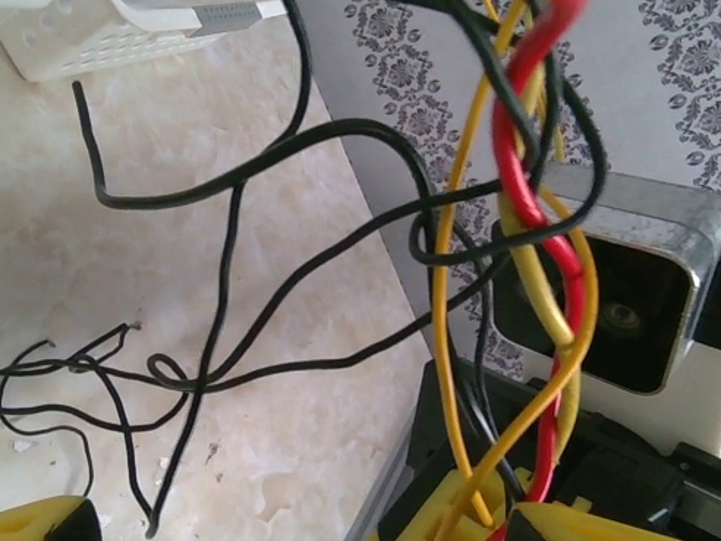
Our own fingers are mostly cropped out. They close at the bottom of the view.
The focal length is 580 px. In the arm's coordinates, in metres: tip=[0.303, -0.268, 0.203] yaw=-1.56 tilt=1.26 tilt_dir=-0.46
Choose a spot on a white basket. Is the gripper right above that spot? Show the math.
White basket: pixel (116, 12)
Spot straight below the gripper: left of the picture
Gap right in the picture ~ -0.010 m (measured in the arm's xy plane; from this camera angle, the point appears right of the landing spot)
Gap up in the picture ~ 0.233 m
Picture right, in the arm's axes = (cos(yaw), sin(yaw)) = (cos(-1.56), sin(-1.56)) = (0.011, -1.000)
Picture up, in the arm's axes = (-sin(yaw), cos(yaw)) = (1.000, 0.011)
Move = gap right * picture right + gap up * picture up = -0.010 * (0.011, -1.000) + 0.233 * (1.000, 0.011) = (0.233, 0.013) m
New position = tip + move = (0.303, -0.268) + (0.233, 0.013) = (0.536, -0.255) m
Length of the move = sqrt(0.233**2 + 0.013**2) = 0.233 m
Lined up (within 0.02 m)? 0.233 >= 0.02, so no
